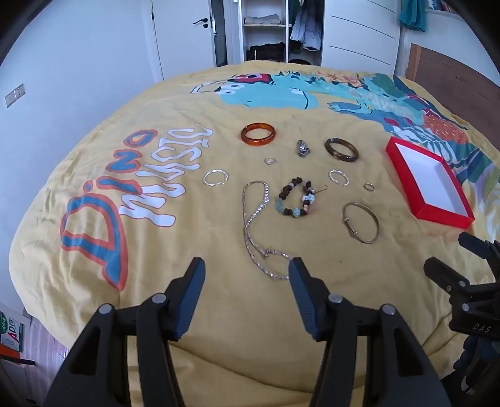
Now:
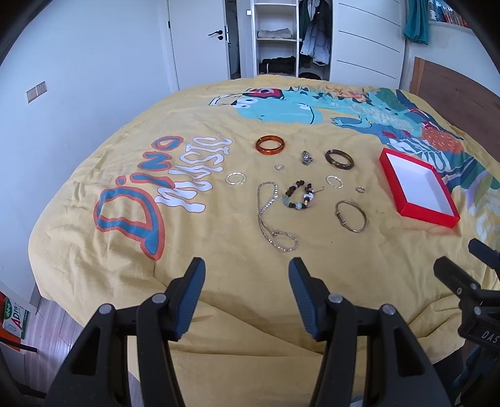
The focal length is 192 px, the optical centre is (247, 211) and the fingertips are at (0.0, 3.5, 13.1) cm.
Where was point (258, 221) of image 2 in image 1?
[243, 236]
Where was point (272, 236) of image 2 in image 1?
[262, 258]
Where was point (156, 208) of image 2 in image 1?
[119, 222]
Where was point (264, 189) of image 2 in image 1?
[251, 191]
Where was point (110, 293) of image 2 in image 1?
[76, 331]
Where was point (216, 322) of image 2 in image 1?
[193, 376]
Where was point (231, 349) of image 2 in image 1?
out of view
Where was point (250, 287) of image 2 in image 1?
[236, 329]
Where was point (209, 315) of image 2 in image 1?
[184, 367]
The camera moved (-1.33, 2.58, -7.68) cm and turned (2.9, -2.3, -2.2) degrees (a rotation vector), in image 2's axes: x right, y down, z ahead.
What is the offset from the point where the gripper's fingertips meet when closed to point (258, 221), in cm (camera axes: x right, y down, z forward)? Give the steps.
Match in image 1: (243, 236)
Lens distortion: small
With the camera's turn undone = (243, 236) rotated by (-2.9, 2.3, 2.2) degrees = (250, 246)
Parallax in y = 246 - 221 = 25 px
Pixels from centre = 246 - 211 = 35 px
Depth = (focal length * move down - pixels from centre * move ahead) / parallax = (192 * 2.58 - 35 * (-7.68)) / 25 = (495.36 - (-268.8)) / 25 = 764.16 / 25 = 30.6 cm
Right of the camera = (x - centre x) * depth / focal length = (258 - 247) * 30.6 / 192 = 1.8 cm
Down from the camera = (y - centre y) * depth / focal length = (221 - 211) * 30.6 / 192 = 1.6 cm
From the fingertips = (right, down, depth) - fingertips = (1.8, 1.6, 30.6) - (0.0, 3.5, 13.1) = (1.8, -1.9, 17.5) cm
Between the fingers? no
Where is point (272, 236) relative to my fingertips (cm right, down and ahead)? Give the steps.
Match in image 1: (262, 258)
Lens distortion: small
With the camera's turn undone = (262, 258) rotated by (-2.9, 2.3, 2.2) degrees = (268, 269)
Parallax in y = 269 - 236 = 33 px
Pixels from centre = 269 - 211 = 58 px
Depth = (focal length * move down - pixels from centre * move ahead) / parallax = (192 * 2.58 - 58 * (-7.68)) / 33 = (495.36 - (-445.44)) / 33 = 940.8 / 33 = 28.5 cm
Right of the camera = (x - centre x) * depth / focal length = (272 - 247) * 28.5 / 192 = 3.7 cm
Down from the camera = (y - centre y) * depth / focal length = (236 - 211) * 28.5 / 192 = 3.7 cm
From the fingertips = (right, down, depth) - fingertips = (3.7, 3.7, 28.5) - (0.0, 3.5, 13.1) = (3.7, 0.2, 15.4) cm
Between the fingers? no
